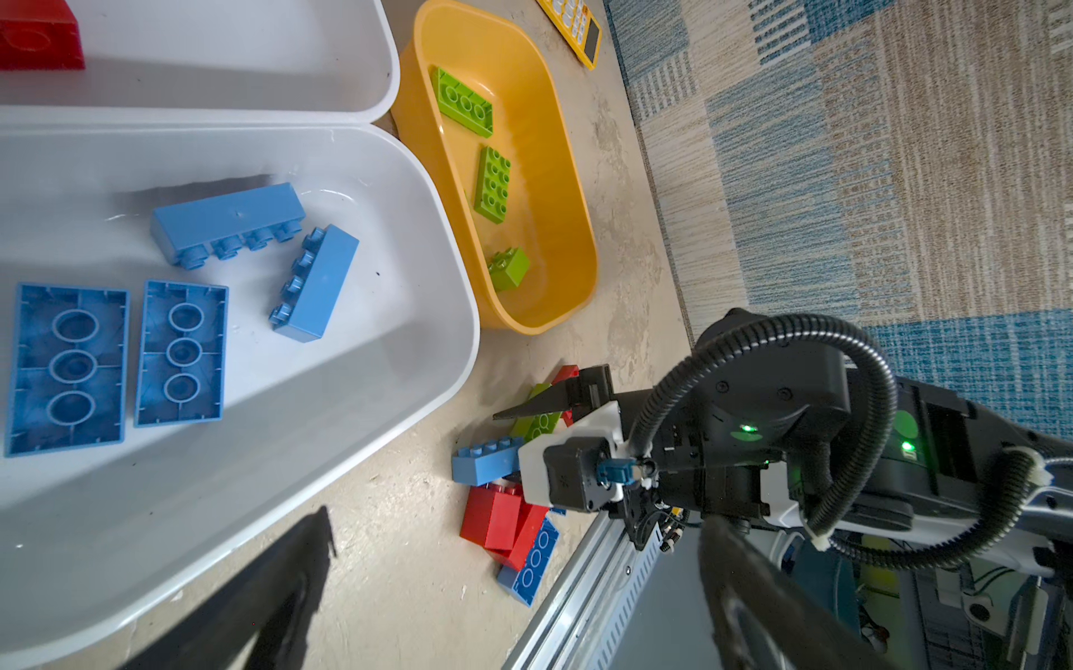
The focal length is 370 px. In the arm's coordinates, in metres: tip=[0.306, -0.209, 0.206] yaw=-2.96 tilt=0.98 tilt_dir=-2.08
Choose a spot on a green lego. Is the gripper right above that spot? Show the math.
Green lego: at (464, 105)
Where the gripper would land: (332, 484)
Error right in the picture: about 0.102 m
Error up in the picture: about 0.293 m
Picture right, in the arm's axes = (cos(yaw), sin(yaw)) = (cos(-2.96), sin(-2.96)) = (-0.984, -0.181)
Picture up, in the arm's axes = (-sin(yaw), cos(yaw)) = (0.181, -0.984)
Move = error right * picture right + error up * picture up = 0.102 * (-0.984, -0.181) + 0.293 * (0.181, -0.984) = (-0.047, -0.307) m
Target = tip + move = (0.306, -0.209) + (-0.047, -0.307) = (0.259, -0.516) m
Length of the move = sqrt((-0.047)^2 + (-0.307)^2) = 0.311 m
Lined up (within 0.02 m)? 0.311 >= 0.02, so no
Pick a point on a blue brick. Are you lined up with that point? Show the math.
Blue brick: at (221, 224)
Where the gripper would land: (332, 484)
Error right in the picture: about -0.057 m
Error up in the picture: about 0.118 m
Picture right, in the arm's axes = (cos(yaw), sin(yaw)) = (cos(-2.96), sin(-2.96)) = (-0.984, -0.181)
Picture up, in the arm's axes = (-sin(yaw), cos(yaw)) = (0.181, -0.984)
Move = error right * picture right + error up * picture up = -0.057 * (-0.984, -0.181) + 0.118 * (0.181, -0.984) = (0.077, -0.106) m
Target = tip + move = (0.306, -0.209) + (0.077, -0.106) = (0.383, -0.315) m
Length of the move = sqrt(0.077^2 + (-0.106)^2) = 0.131 m
Lined up (within 0.02 m)? 0.131 >= 0.02, so no
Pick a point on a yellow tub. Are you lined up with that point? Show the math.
Yellow tub: at (467, 43)
Where the gripper would land: (332, 484)
Error right in the picture: about 0.083 m
Error up in the picture: about 0.322 m
Picture right, in the arm's axes = (cos(yaw), sin(yaw)) = (cos(-2.96), sin(-2.96)) = (-0.984, -0.181)
Picture up, in the arm's axes = (-sin(yaw), cos(yaw)) = (0.181, -0.984)
Move = error right * picture right + error up * picture up = 0.083 * (-0.984, -0.181) + 0.322 * (0.181, -0.984) = (-0.023, -0.332) m
Target = tip + move = (0.306, -0.209) + (-0.023, -0.332) = (0.283, -0.541) m
Length of the move = sqrt((-0.023)^2 + (-0.332)^2) = 0.333 m
Lined up (within 0.02 m)? 0.333 >= 0.02, so no
